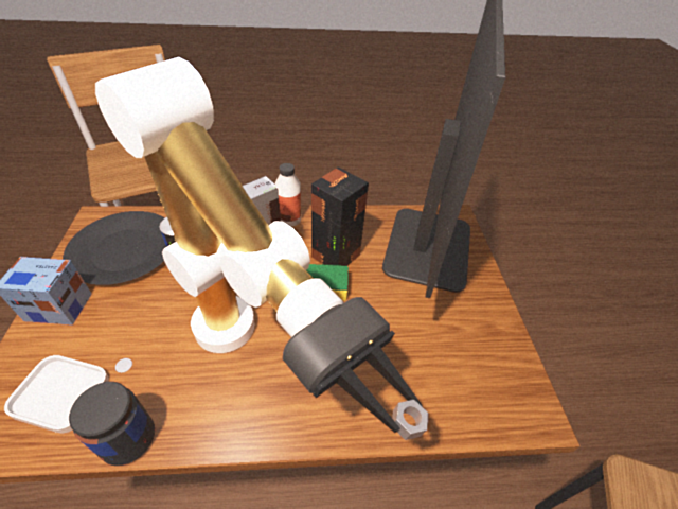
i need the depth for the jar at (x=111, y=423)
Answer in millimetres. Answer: 478
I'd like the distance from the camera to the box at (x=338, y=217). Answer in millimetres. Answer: 700
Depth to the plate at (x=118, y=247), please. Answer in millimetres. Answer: 820
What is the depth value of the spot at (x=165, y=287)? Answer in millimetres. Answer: 759
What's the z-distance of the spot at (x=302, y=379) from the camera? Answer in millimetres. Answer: 417
